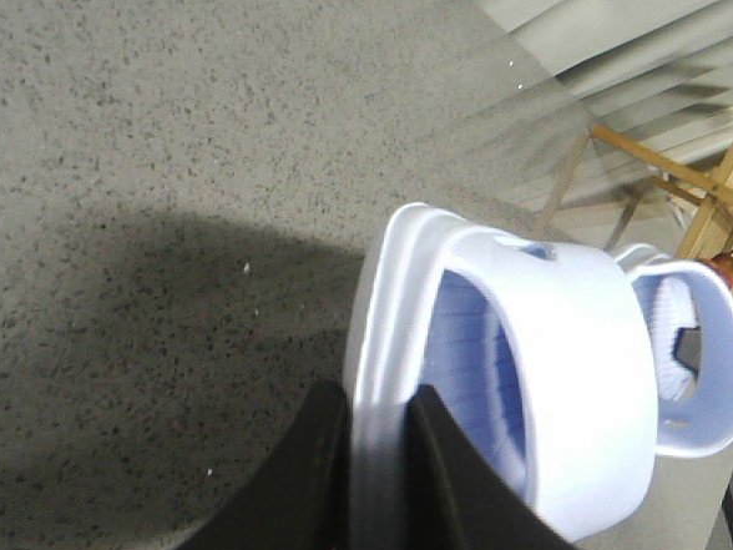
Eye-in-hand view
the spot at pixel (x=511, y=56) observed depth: 67.5 centimetres
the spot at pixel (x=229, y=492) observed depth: 21.8 centimetres
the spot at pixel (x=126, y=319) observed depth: 20.1 centimetres
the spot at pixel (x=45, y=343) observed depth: 17.7 centimetres
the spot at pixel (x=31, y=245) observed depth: 18.2 centimetres
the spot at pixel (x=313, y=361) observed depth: 27.1 centimetres
